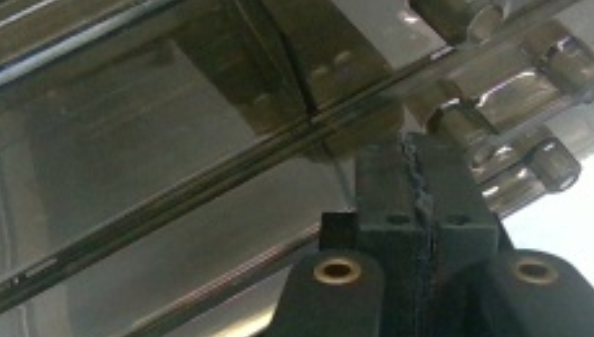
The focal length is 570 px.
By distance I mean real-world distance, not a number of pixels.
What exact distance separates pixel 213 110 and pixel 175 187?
1.6cm

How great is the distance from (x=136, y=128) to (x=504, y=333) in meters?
0.06

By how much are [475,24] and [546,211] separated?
90 mm

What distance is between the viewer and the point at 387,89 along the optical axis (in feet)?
0.31

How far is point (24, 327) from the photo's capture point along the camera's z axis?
0.330 feet

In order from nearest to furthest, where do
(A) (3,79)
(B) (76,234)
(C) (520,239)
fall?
(A) (3,79) < (B) (76,234) < (C) (520,239)

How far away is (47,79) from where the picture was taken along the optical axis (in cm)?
6.9

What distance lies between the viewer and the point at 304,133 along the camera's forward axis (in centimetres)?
9.5

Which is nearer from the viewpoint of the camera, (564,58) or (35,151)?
(35,151)

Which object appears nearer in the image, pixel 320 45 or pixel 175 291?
pixel 320 45

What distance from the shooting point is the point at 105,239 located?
94 mm

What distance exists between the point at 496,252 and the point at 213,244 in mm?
54

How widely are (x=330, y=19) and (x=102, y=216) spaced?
46mm

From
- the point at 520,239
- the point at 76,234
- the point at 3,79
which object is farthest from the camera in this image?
the point at 520,239

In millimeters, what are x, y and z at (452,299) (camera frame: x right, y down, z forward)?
(22, 18, 77)

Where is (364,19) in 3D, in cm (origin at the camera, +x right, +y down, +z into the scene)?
(1.0, -2.2, 8.2)

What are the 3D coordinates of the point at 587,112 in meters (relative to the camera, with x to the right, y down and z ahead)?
(0.070, -0.013, 0.128)

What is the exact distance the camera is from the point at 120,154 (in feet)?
0.27

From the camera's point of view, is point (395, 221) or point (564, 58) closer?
point (395, 221)

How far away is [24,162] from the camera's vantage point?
7.6 cm

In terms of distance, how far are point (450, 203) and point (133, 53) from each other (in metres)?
0.05

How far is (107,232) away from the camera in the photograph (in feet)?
0.30

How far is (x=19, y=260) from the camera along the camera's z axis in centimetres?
8.9
